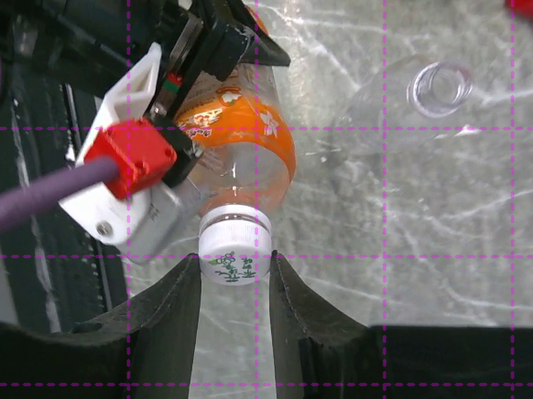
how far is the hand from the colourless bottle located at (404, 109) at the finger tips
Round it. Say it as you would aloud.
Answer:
sixteen centimetres
